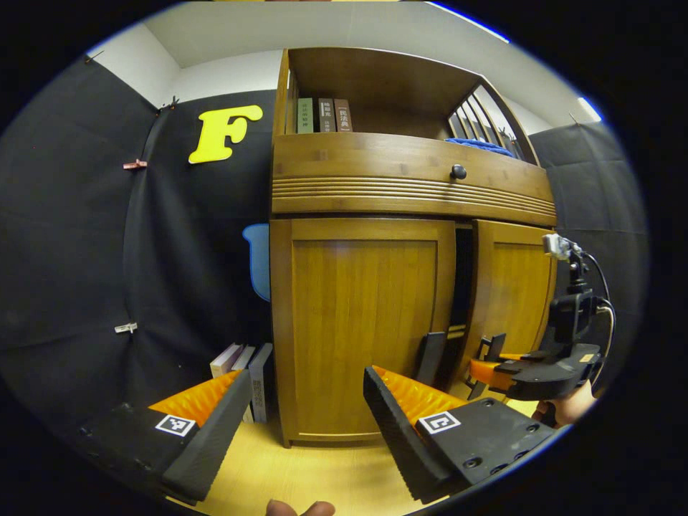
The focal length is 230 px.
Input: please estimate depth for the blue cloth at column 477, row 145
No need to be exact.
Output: The blue cloth at column 477, row 145 sits about 41 cm away.
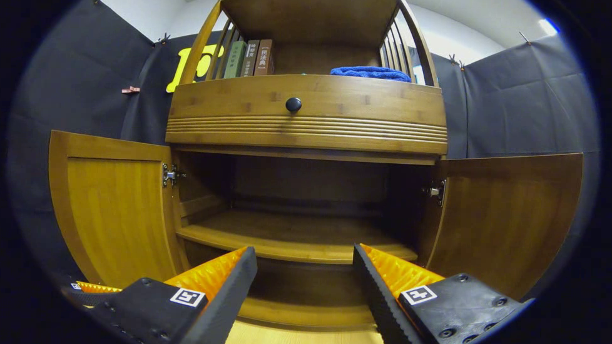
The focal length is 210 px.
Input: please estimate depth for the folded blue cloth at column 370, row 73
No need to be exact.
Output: The folded blue cloth at column 370, row 73 sits about 40 cm away.
